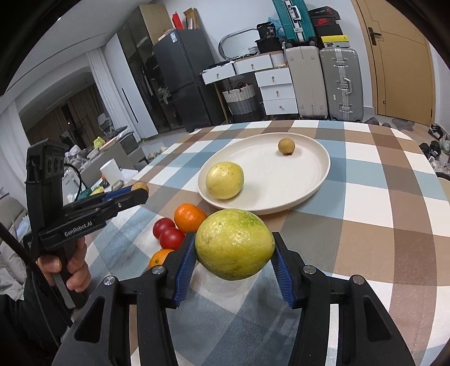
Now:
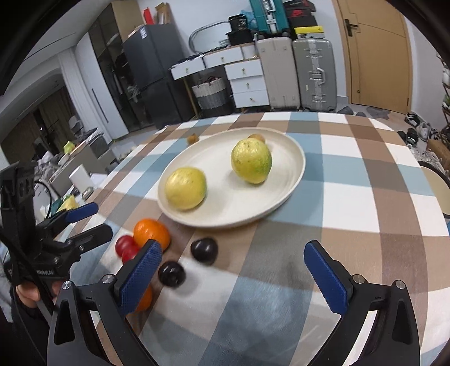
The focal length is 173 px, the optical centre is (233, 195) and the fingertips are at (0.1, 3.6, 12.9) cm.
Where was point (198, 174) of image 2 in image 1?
[237, 168]
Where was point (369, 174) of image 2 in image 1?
[387, 178]
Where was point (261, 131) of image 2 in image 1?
[292, 136]
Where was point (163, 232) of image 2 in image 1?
[202, 216]
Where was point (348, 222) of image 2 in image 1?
[366, 217]
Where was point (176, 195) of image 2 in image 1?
[217, 184]
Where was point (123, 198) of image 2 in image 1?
[159, 189]
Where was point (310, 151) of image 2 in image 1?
[335, 156]
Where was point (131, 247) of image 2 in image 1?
[169, 228]
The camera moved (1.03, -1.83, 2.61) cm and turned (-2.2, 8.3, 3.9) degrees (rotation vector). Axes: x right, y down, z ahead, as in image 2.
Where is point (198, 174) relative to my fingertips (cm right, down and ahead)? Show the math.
In image 1: (237, 168)
Lens distortion: small
Without the rotation = (237, 168) rotated by (2.2, -8.3, -3.9) degrees = (210, 162)
Disparity in x = 210 − 198 = 12 px
Pixels from centre = 210 − 233 = -23 px
Depth = (focal length × move right − pixels from centre × move ahead) ÷ disparity = (173 × 1.03 − (-23) × 2.61) ÷ 12 = (178.19 − (-60.03)) ÷ 12 = 238.22 ÷ 12 = 19.9 cm
Right of the camera = (x − centre x) × depth ÷ focal length = (198 − 233) × 19.9 ÷ 173 = -4.0 cm
Down from the camera = (y − centre y) × depth ÷ focal length = (174 − 195) × 19.9 ÷ 173 = -2.4 cm
From the fingertips = (right, down, depth) − fingertips = (-4.0, -2.4, 19.9) − (0.1, 3.6, 12.9) = (-4.1, -6.0, 7.0) cm
Would the fingertips close on that exact spot? no
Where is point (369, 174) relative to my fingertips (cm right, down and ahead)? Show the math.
In image 1: (387, 178)
Lens distortion: too large to triangulate
Depth ≈ 17.5 cm
Right of the camera ≈ 18.1 cm
Down from the camera ≈ -2.7 cm
From the fingertips = (right, down, depth) − fingertips = (18.1, -2.7, 17.5) − (0.1, 3.6, 12.9) = (18.0, -6.3, 4.6) cm
Would the fingertips close on that exact spot? no
